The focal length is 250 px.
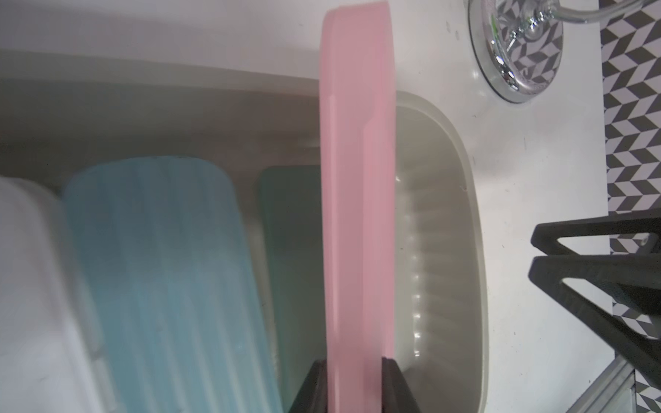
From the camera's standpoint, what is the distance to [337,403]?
0.239 feet

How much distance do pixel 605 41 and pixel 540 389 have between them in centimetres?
57.0

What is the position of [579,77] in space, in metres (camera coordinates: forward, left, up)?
(0.424, -0.418, 0.203)

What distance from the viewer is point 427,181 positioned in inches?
8.19

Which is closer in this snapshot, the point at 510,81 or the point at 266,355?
the point at 266,355

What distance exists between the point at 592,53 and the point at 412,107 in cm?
53.0

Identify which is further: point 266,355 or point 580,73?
point 580,73

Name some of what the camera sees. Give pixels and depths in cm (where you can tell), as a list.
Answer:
- green case (288, 238)
- pink pencil case (359, 217): 7.6 cm

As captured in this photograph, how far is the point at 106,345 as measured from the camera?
0.384 ft

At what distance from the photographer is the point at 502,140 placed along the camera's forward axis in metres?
0.32

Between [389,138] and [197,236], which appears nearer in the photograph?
[389,138]

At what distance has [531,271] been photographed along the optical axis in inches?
5.85

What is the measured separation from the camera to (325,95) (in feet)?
0.24

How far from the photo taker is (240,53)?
18.1cm

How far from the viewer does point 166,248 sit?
4.94 inches

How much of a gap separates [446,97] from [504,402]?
14.94 inches

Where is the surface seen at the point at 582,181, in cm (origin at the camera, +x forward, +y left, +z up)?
(43.2, -43.7, 4.2)
